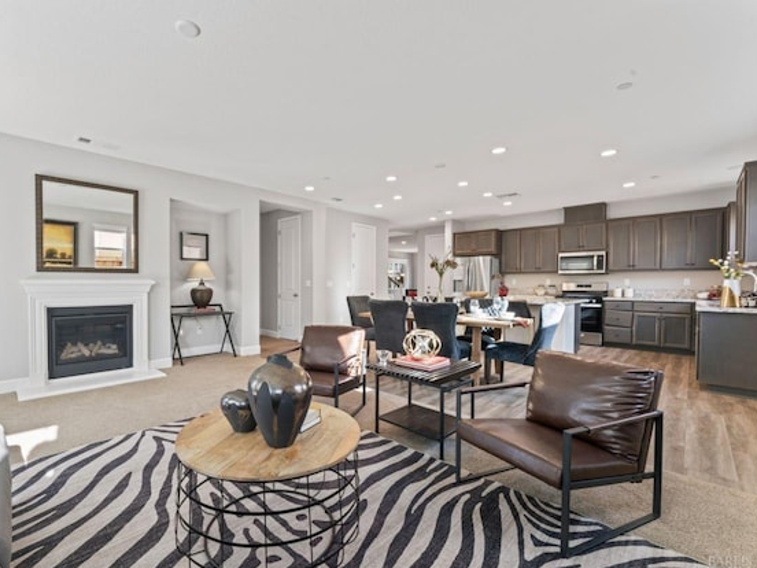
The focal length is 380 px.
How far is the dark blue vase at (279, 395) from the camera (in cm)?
161.1
